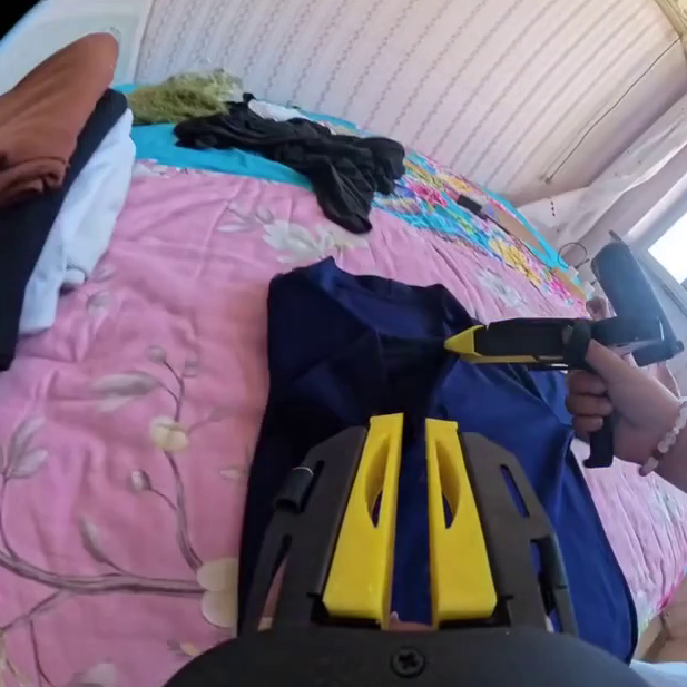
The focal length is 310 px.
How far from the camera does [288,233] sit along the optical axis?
1.529 ft

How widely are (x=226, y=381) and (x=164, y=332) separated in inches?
3.13

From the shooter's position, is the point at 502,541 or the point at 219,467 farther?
the point at 219,467

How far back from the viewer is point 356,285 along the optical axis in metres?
0.442

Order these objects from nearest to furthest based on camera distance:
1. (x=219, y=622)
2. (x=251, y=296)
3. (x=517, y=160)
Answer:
1. (x=219, y=622)
2. (x=251, y=296)
3. (x=517, y=160)

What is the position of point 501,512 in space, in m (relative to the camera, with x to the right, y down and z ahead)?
(0.040, 0.043, 0.066)

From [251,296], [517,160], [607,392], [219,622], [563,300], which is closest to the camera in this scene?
[219,622]

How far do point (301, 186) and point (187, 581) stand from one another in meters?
0.663

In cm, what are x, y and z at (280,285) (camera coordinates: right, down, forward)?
(-7.0, -6.4, 35.1)

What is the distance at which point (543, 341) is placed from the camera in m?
0.193

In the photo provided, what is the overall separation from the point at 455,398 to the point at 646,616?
0.495 meters

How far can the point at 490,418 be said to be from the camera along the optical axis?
1.147 feet

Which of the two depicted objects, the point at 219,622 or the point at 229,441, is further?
the point at 229,441

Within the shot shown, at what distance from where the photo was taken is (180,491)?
18.6 centimetres

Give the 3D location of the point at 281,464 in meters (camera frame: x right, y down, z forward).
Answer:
(-0.049, 0.086, 0.220)

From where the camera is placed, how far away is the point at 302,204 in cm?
55.7

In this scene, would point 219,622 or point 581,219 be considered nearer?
point 219,622

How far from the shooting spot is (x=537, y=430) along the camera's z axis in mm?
360

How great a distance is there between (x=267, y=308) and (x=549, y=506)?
38.6 cm

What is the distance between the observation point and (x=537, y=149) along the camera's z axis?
5.205 ft

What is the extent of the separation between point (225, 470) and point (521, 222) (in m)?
1.848

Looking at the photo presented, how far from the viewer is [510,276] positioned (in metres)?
0.757

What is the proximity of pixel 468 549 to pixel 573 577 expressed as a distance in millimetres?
331
